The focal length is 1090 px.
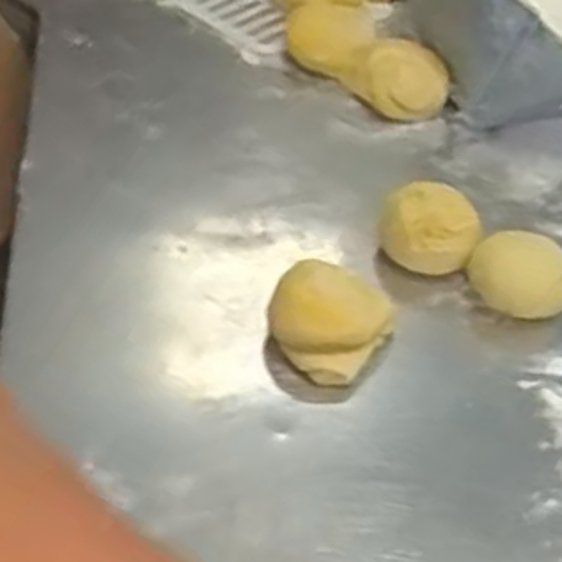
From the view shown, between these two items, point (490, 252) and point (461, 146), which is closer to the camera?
point (490, 252)

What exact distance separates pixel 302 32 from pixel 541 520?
37.7cm

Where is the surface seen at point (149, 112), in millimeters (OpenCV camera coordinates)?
(-71, -92, 606)

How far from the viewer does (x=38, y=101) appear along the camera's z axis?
0.608m

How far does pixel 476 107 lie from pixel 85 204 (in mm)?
225

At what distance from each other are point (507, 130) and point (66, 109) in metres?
0.253

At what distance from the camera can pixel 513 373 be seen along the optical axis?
1.604 feet

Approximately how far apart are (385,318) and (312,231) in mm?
82

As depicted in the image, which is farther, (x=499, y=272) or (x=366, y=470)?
(x=499, y=272)

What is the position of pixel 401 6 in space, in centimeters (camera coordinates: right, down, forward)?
(8.0, -18.1, 72.6)

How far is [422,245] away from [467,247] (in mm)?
21

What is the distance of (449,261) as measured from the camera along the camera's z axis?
51.9cm

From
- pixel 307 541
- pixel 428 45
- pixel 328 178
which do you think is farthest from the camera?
pixel 428 45

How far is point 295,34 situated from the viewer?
0.698 m

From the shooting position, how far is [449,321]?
1.685ft

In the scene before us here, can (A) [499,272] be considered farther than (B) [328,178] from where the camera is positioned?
No

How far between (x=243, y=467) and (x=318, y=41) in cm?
33.0

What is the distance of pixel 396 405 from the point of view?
0.470 m

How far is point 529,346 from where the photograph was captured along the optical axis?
1.649 feet

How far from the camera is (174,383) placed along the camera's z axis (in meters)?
0.464

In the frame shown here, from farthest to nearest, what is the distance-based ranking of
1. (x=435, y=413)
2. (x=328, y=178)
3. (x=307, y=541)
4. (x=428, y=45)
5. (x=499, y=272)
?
(x=428, y=45) > (x=328, y=178) > (x=499, y=272) > (x=435, y=413) > (x=307, y=541)

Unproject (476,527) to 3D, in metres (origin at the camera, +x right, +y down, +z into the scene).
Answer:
(0.077, 0.097, 0.423)

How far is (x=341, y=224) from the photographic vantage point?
1.773 feet
